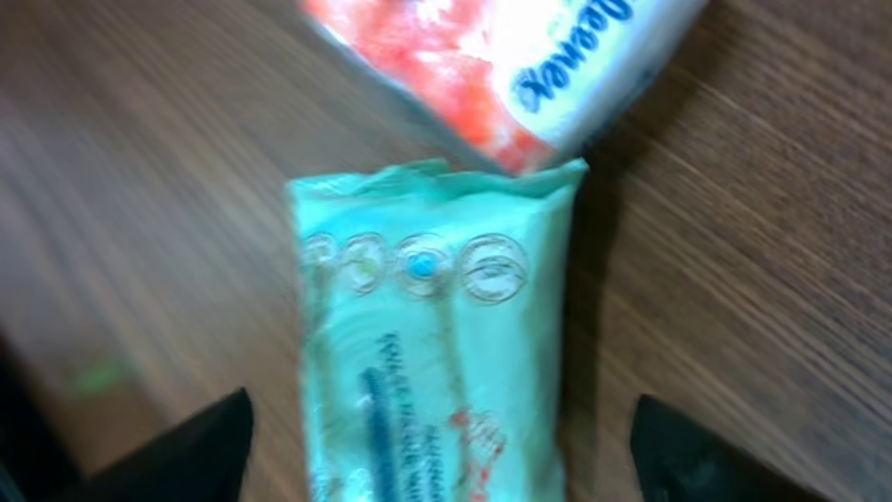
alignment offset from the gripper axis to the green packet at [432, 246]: Left by 2 mm, up by 29 mm
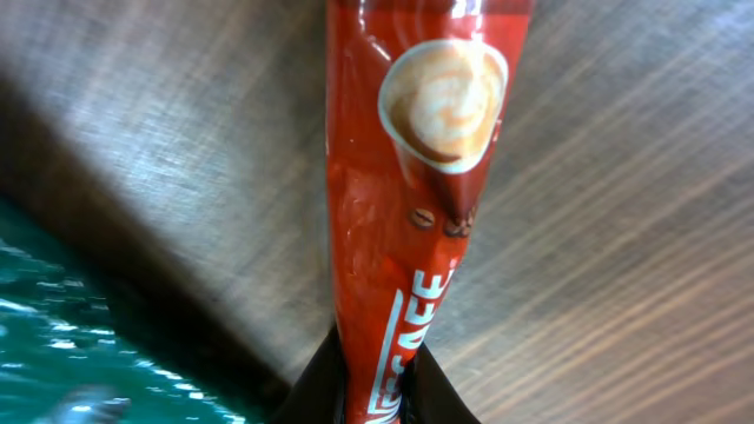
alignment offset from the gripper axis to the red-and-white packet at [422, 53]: Right by 6 mm, up by 69 mm
